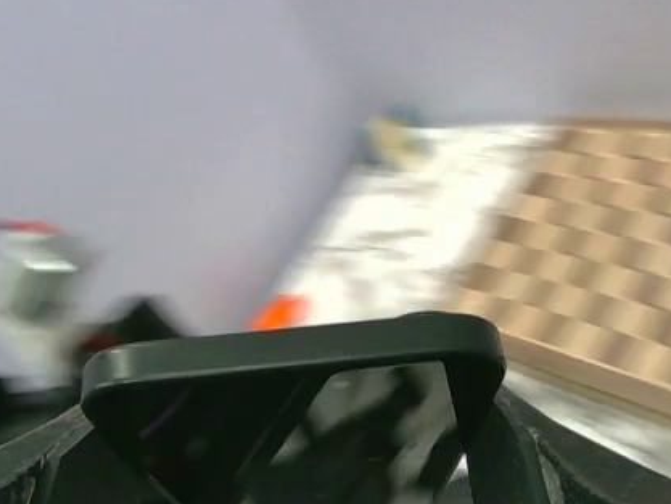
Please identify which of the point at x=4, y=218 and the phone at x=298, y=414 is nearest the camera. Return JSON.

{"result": "phone at x=298, y=414"}

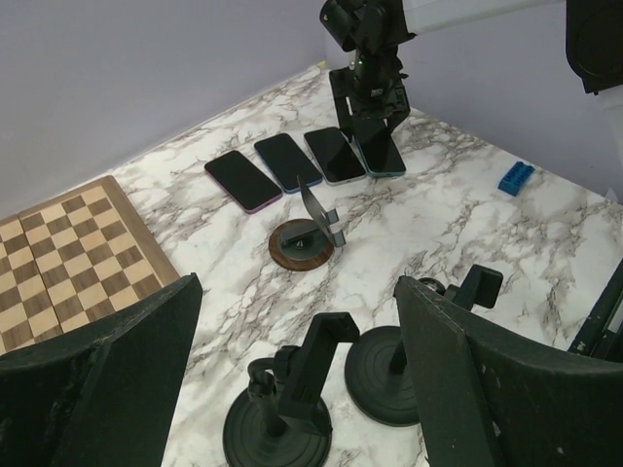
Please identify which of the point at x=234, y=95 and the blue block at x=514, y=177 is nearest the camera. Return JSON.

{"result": "blue block at x=514, y=177"}

